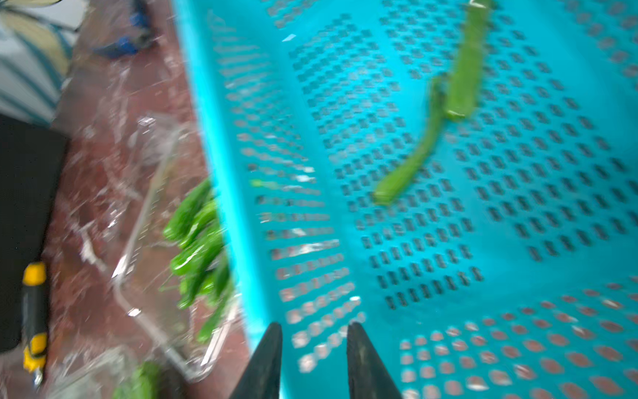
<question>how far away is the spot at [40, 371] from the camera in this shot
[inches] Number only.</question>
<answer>13.3</answer>
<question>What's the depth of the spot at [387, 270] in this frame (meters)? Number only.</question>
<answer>0.200</answer>
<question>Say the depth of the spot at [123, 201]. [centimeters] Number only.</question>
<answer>33.4</answer>
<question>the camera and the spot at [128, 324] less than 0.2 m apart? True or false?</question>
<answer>False</answer>
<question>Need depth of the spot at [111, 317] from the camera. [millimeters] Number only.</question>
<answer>309</answer>
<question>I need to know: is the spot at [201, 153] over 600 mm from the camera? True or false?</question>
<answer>False</answer>
